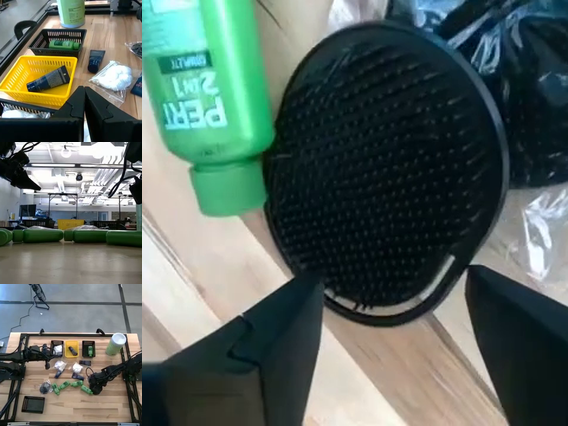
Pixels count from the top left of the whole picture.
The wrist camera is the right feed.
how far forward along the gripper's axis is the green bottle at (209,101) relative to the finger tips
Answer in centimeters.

1.3

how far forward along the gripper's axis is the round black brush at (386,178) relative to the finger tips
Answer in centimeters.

0.6

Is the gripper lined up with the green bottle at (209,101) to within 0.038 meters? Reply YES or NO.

NO.

